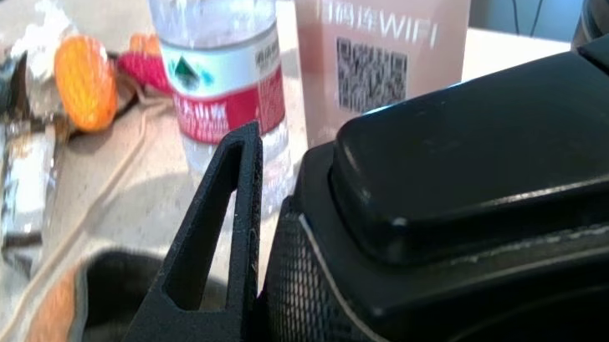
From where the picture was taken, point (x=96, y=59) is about 45.3 cm away.
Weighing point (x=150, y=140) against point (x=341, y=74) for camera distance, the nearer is point (x=341, y=74).
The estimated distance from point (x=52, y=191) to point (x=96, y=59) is 15.4 cm.
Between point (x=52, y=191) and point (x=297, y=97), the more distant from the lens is point (x=297, y=97).
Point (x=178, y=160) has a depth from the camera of 40.0 cm.
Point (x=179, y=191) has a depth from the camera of 37.4 cm.
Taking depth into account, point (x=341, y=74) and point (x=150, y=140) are 17.3 cm apart.
